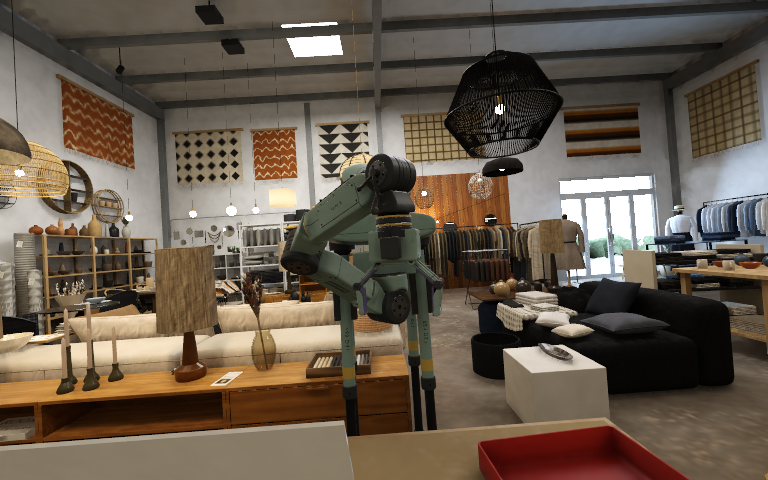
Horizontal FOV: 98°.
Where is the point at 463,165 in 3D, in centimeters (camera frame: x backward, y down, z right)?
(-879.9, -196.6, 209.8)

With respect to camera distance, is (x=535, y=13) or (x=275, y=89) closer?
(x=535, y=13)

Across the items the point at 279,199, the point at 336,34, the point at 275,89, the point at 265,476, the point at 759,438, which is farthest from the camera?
the point at 275,89

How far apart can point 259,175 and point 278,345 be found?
24.136 ft

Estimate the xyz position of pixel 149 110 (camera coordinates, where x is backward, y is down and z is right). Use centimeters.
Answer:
(-811.4, -315.1, -570.5)

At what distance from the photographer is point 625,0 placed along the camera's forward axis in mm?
5928

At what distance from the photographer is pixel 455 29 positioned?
642.5 centimetres

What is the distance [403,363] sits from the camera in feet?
6.53

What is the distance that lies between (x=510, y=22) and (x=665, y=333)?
19.211 feet

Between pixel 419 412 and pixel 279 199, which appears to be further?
pixel 279 199

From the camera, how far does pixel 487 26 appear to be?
6.15 metres

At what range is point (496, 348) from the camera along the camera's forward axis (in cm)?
289.1

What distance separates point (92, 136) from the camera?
6.54m

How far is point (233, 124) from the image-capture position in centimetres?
872.0

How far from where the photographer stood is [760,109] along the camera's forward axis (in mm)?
6855

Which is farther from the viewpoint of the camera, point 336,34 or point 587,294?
point 336,34

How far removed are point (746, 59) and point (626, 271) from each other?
645.4 centimetres

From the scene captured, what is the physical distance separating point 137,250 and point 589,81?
1169.3 centimetres

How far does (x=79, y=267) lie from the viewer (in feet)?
20.02

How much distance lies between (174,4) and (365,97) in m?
4.49

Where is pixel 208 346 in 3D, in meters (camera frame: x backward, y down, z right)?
(-2.236, 0.714, -1.177)

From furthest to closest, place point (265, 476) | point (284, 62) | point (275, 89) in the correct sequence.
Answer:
1. point (275, 89)
2. point (284, 62)
3. point (265, 476)

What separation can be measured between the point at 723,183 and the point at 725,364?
774.2cm
